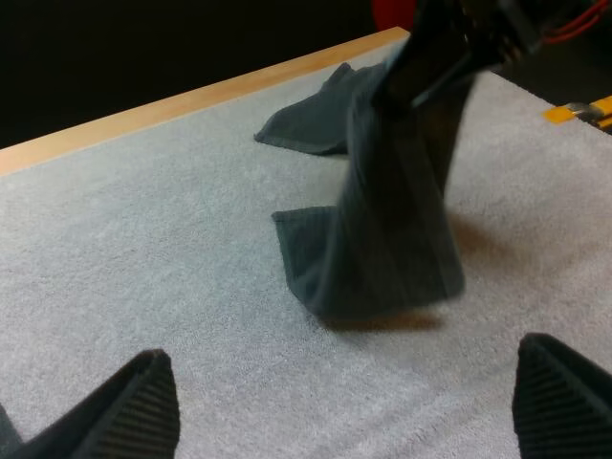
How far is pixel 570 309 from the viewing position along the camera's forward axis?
1.694 feet

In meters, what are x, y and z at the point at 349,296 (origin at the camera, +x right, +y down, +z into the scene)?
(0.025, 0.046, 0.466)

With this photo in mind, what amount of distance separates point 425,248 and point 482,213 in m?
0.21

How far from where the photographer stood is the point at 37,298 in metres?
0.52

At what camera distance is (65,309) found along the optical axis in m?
0.51

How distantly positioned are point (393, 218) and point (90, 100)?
57.1 centimetres

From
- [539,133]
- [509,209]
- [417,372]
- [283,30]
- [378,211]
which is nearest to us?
[378,211]

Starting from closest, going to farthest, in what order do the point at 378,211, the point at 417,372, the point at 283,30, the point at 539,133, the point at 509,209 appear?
the point at 378,211 → the point at 417,372 → the point at 509,209 → the point at 539,133 → the point at 283,30

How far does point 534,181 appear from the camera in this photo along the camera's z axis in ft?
2.13

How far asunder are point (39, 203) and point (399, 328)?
0.40 meters

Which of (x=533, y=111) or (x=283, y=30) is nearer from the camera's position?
(x=533, y=111)

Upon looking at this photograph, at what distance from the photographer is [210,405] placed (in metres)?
0.45

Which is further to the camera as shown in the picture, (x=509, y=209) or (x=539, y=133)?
(x=539, y=133)

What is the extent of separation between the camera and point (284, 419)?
0.44 metres

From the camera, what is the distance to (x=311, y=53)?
94.8cm

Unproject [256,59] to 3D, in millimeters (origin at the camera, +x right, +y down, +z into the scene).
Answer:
(-94, -276, 895)

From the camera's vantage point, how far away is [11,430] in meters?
0.41

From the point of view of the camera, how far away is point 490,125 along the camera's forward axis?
733 mm

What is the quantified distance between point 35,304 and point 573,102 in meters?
0.68

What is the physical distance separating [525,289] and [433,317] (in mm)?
95

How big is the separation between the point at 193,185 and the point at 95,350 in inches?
8.88

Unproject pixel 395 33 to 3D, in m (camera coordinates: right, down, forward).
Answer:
(0.122, -0.326, 0.928)

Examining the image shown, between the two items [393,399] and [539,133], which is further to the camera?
[539,133]
